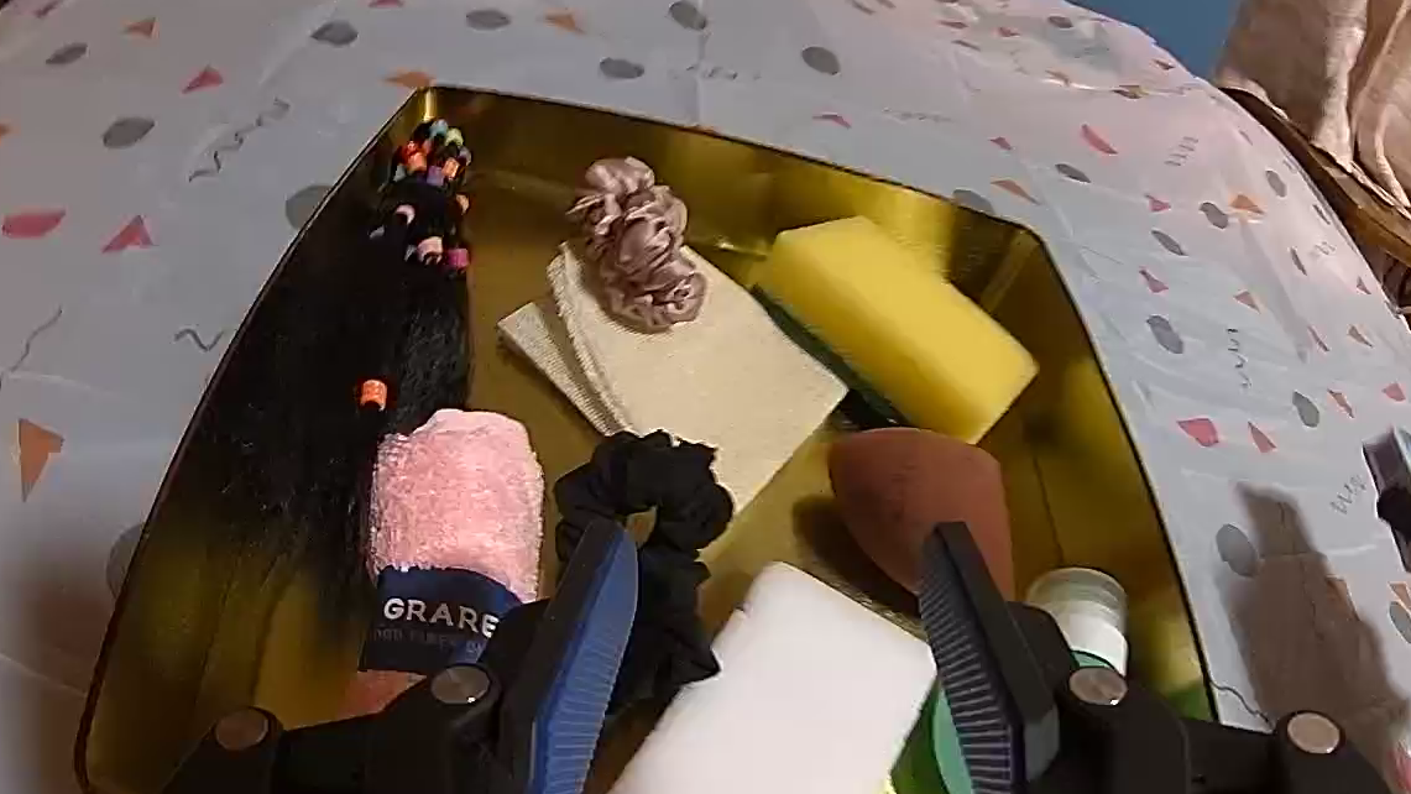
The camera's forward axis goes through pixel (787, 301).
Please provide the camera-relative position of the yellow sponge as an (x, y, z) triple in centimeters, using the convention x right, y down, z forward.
(2.4, -1.8, 27.1)
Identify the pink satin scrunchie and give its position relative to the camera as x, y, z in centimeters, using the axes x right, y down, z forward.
(-4.8, -3.9, 24.7)
